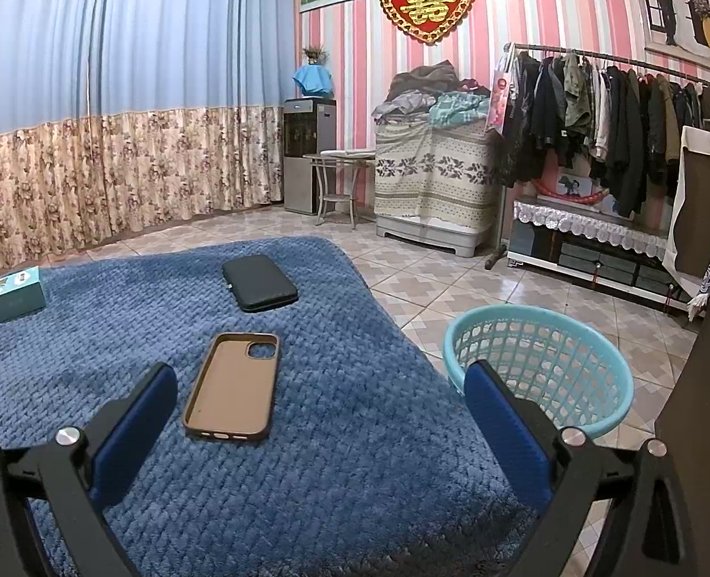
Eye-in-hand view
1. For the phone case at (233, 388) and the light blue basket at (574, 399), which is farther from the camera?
Probably the light blue basket.
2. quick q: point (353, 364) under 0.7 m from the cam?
Yes
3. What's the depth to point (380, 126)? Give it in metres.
I'd estimate 2.161 m.
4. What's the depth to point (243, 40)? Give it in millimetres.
About 2363 mm from the camera.
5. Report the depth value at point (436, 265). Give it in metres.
2.025 m from the camera.
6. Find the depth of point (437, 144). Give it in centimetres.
Close to 197.4 cm.
